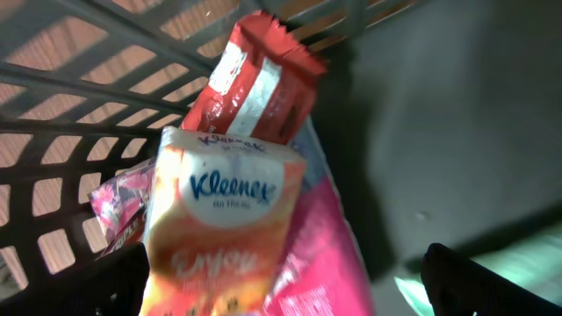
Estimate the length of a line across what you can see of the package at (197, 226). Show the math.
Physical span ~ 5.1 cm
Edges: (148, 218), (283, 241)
Span in the image = sqrt((283 - 148)**2 + (241 - 218)**2) = 137 px
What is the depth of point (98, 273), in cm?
7.5
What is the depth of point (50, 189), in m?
0.14
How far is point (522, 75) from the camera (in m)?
0.16
